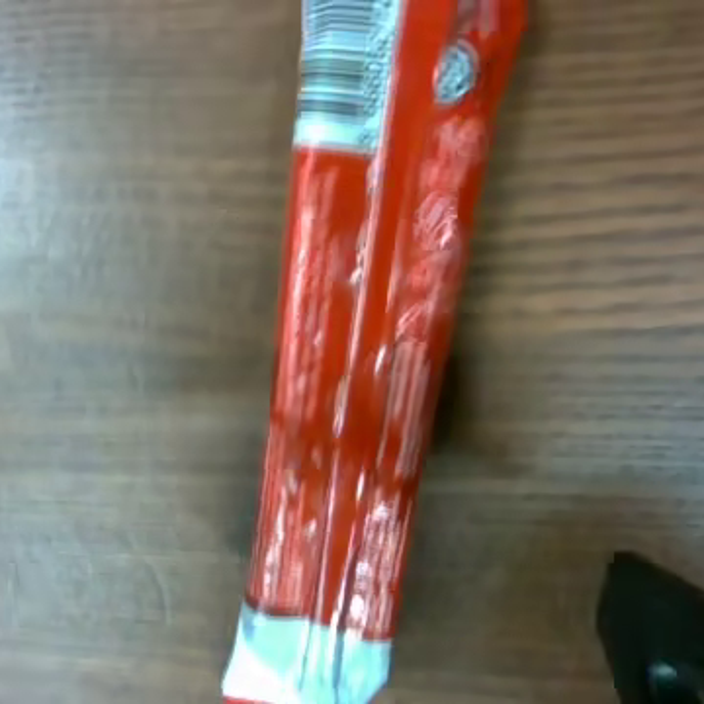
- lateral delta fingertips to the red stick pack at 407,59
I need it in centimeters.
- 1.6 cm to the right.
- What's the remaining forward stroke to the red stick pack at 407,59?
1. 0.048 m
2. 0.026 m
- 2
